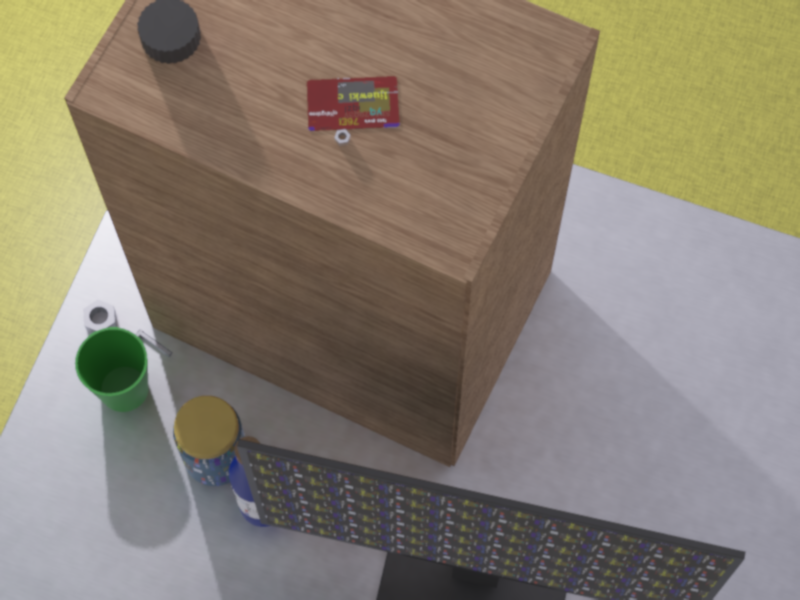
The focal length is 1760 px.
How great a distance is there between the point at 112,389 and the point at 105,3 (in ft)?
3.721

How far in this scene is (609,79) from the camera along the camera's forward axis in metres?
3.069

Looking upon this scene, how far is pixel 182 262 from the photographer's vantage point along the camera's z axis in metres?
1.938

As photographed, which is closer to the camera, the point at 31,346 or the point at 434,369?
the point at 434,369

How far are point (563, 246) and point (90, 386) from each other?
626mm

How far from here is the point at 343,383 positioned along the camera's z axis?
81.18 inches

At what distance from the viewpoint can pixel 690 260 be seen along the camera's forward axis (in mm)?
2268

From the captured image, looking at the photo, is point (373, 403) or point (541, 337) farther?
point (541, 337)

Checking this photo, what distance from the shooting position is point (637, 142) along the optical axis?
9.923ft

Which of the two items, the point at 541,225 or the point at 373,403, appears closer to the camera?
the point at 541,225

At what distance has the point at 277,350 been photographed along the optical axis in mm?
2068

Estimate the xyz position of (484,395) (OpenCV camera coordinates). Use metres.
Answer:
(0.103, 0.116, 2.142)

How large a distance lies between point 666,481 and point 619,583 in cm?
28.8

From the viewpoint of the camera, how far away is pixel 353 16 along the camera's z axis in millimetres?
1701

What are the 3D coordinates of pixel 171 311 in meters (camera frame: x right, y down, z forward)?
(-0.276, 0.014, 2.131)

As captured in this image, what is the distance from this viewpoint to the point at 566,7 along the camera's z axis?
3.121 meters

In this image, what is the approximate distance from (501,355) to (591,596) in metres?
0.316
